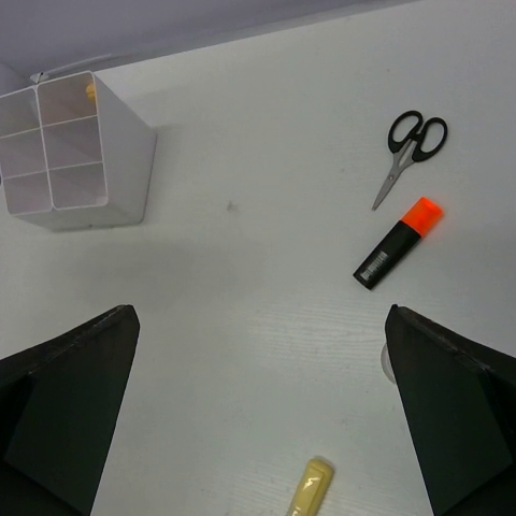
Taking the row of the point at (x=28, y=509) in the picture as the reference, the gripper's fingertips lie above it.
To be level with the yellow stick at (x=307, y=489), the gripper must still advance 1.0 cm.
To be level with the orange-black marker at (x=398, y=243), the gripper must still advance 19.9 cm.
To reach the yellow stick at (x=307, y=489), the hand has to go right.
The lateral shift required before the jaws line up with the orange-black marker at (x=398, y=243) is 13.5 cm right.
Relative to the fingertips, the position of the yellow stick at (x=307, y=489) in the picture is lower.
